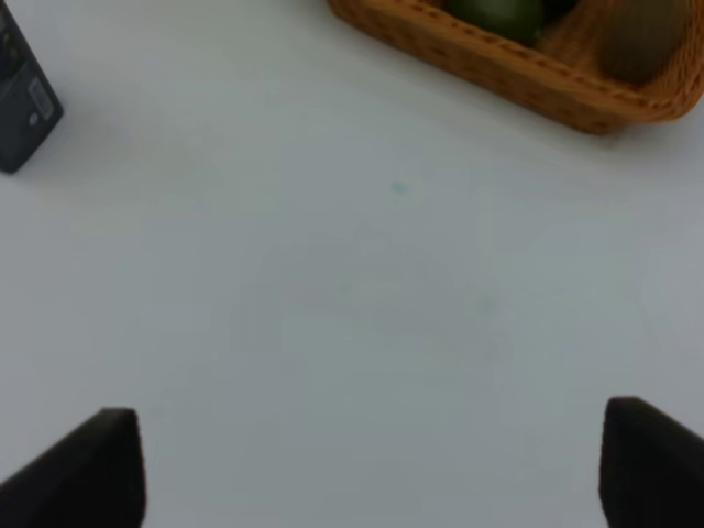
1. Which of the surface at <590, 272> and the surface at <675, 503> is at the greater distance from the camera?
The surface at <590, 272> is farther.
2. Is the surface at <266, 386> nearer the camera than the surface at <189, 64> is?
Yes.
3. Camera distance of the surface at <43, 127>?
Estimated at 43.4 centimetres.
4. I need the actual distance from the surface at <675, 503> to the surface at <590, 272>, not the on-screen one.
My estimate is 34.5 centimetres.
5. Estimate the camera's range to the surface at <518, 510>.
About 36.1 centimetres from the camera.
